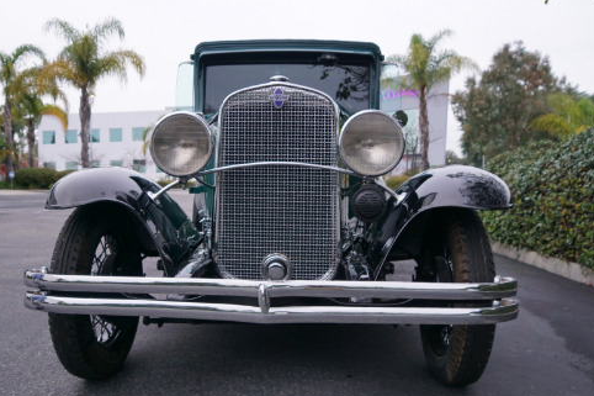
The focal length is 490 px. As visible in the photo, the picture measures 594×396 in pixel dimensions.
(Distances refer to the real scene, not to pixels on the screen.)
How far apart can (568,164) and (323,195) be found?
13.7 ft

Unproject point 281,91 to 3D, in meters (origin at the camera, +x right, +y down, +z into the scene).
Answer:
(-0.08, -0.56, 2.58)

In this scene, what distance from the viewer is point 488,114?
76.7ft

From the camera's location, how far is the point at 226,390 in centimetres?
248

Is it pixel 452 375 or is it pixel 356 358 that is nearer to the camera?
pixel 452 375

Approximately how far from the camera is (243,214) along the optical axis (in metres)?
2.59

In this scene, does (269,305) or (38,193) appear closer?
(269,305)

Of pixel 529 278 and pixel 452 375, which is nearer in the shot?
pixel 452 375

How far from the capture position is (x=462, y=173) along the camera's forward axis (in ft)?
8.23

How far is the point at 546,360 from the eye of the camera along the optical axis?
3062 mm

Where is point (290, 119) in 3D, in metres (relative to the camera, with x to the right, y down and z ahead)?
(-0.04, -0.42, 2.60)

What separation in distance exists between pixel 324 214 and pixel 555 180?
424 cm

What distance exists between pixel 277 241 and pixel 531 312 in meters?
2.71

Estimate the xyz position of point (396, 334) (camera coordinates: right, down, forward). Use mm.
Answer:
(693, 958, 3470)

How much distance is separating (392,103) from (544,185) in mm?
2624

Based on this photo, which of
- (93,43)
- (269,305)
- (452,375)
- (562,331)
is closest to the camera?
(269,305)

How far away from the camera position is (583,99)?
1577cm

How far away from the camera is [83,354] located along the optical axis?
236 cm

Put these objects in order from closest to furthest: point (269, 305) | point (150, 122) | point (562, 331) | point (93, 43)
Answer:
point (269, 305), point (562, 331), point (93, 43), point (150, 122)

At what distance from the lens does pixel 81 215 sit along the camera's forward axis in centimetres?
247

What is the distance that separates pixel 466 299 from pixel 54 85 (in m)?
23.2

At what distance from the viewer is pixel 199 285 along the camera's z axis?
201 cm

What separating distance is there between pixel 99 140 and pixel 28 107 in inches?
835
